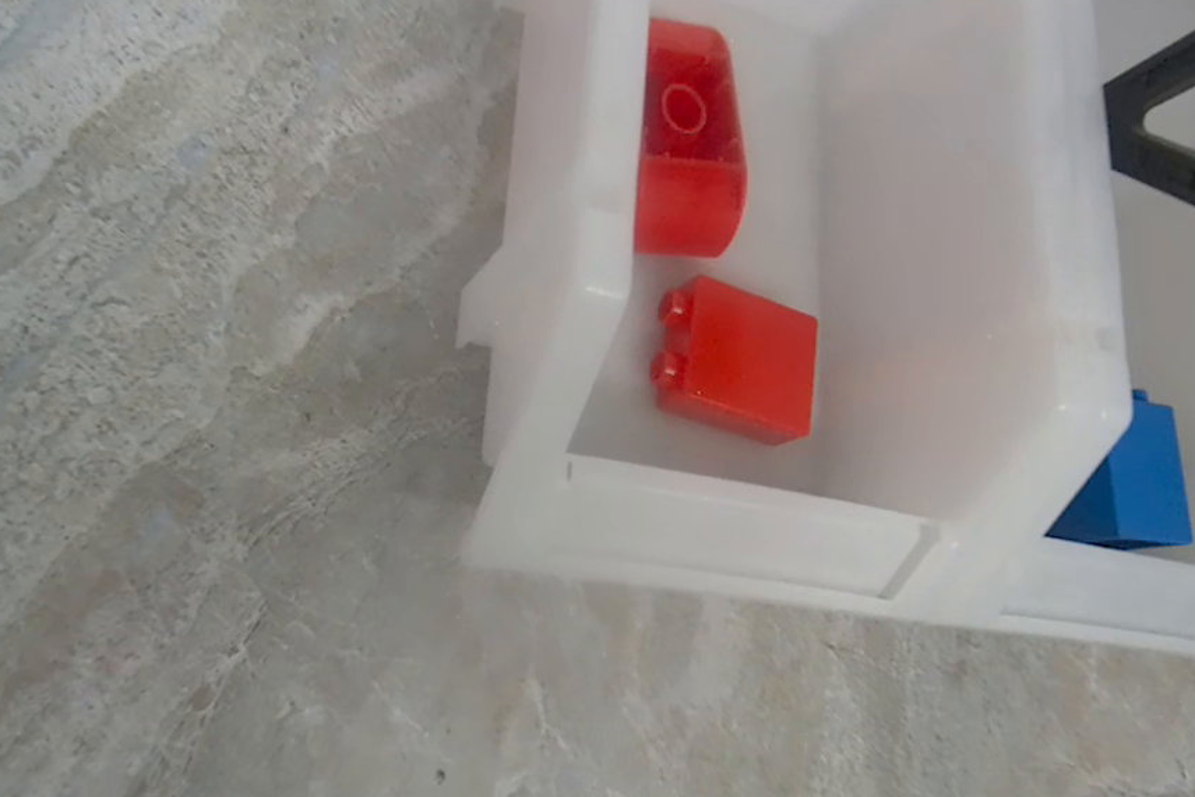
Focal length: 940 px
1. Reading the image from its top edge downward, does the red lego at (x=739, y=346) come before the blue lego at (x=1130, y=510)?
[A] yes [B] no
[A] yes
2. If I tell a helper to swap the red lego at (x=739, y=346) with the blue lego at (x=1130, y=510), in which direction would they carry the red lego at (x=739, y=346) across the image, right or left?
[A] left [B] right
[B] right
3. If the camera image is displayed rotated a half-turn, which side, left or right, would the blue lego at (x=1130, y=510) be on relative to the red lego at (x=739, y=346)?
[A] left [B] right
[A] left
